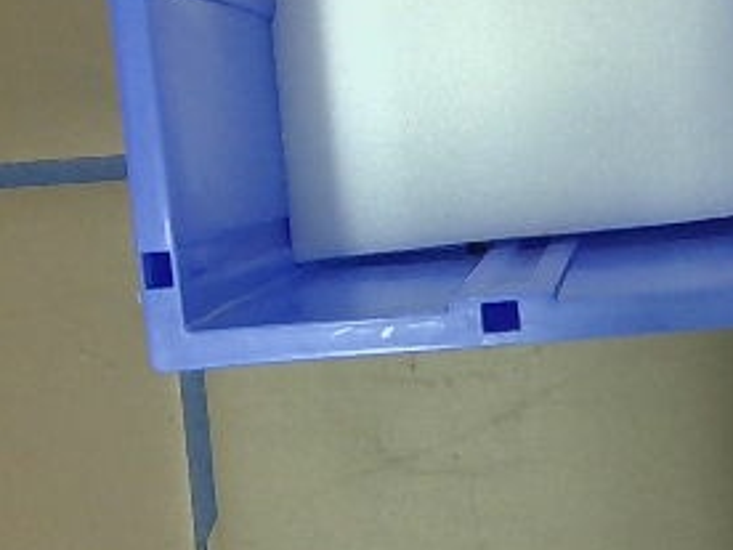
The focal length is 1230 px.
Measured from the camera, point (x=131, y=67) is 349 millimetres away.
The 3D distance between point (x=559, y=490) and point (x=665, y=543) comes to 46 millimetres.
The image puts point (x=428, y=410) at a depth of 486 millimetres.
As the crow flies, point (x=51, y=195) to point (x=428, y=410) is 171 millimetres.
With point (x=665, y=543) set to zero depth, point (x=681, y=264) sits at -102 millimetres.
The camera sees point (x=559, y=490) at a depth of 478 millimetres.
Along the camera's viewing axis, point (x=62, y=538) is 526 millimetres out.
